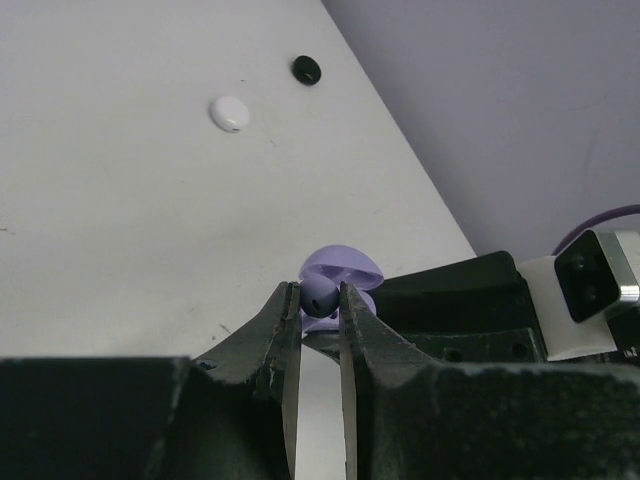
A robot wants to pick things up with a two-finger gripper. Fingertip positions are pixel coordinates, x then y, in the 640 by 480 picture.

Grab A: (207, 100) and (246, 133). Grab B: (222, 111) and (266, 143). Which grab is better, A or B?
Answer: A

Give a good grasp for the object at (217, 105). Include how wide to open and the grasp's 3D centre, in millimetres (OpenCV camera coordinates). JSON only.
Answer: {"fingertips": [[205, 99], [251, 131]], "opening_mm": 69, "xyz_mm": [-120, -167, 510]}

